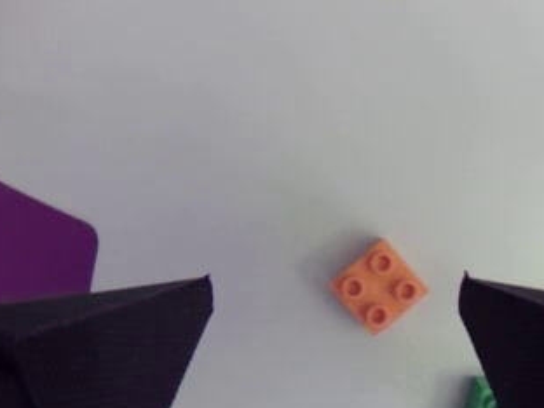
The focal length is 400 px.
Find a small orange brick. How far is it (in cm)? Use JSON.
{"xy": [379, 286], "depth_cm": 16.4}
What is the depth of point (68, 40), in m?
0.23
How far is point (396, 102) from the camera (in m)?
0.19
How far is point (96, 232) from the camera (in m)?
0.20
